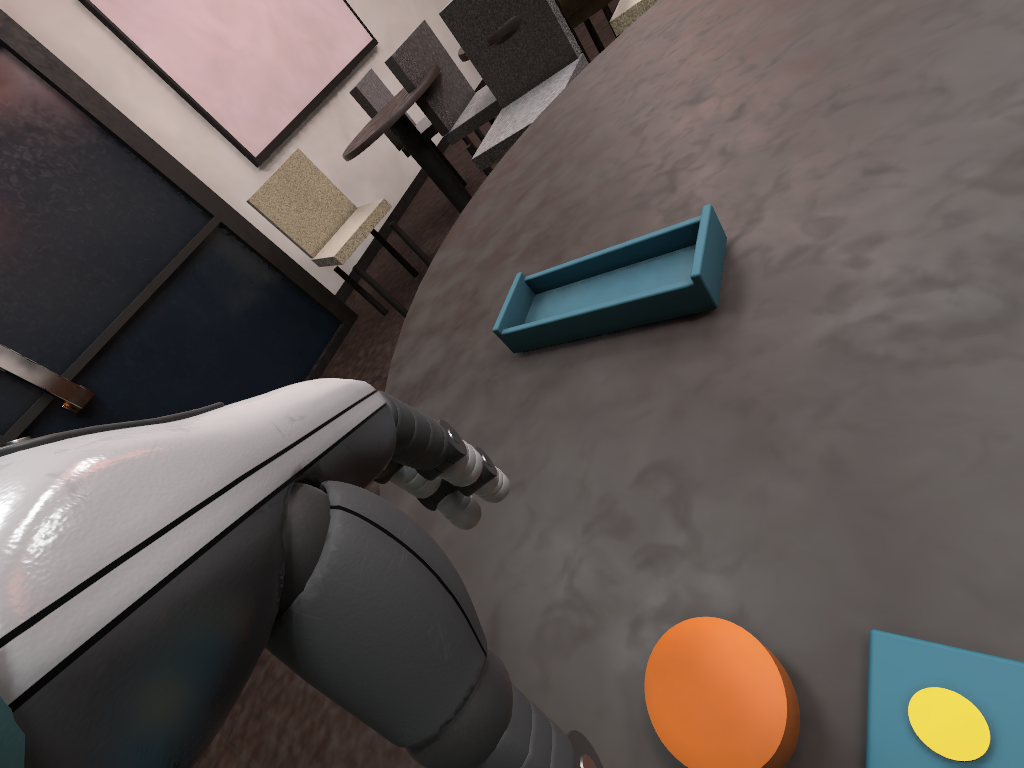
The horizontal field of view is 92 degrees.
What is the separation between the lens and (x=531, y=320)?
469 mm

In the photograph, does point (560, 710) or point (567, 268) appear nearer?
point (560, 710)

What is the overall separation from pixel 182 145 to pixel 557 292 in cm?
365.9

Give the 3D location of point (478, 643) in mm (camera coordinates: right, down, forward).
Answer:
(-6, 48, 91)

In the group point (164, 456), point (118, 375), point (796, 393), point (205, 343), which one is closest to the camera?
point (164, 456)

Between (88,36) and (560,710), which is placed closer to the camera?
(560,710)

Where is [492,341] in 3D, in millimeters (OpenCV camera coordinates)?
(-20, -43, 507)

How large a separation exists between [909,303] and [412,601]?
0.990 feet

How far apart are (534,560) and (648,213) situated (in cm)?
33.7

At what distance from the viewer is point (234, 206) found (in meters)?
3.297

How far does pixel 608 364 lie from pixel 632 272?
9.2 cm

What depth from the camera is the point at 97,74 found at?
9.260 feet

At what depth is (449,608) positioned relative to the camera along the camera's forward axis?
86 millimetres

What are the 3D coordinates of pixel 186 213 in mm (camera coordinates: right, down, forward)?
(-1788, -937, 2721)

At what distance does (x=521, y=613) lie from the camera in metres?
0.295

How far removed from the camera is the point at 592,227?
0.521m

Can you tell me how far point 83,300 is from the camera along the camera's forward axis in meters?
2.344

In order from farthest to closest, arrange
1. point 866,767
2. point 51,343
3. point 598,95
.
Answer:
point 51,343 → point 598,95 → point 866,767

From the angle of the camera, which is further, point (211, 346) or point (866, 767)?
point (211, 346)

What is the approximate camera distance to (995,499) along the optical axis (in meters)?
0.195

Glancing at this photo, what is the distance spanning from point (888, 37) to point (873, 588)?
0.454m

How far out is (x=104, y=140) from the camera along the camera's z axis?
2.485m

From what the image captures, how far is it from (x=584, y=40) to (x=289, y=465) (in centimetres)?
500.1
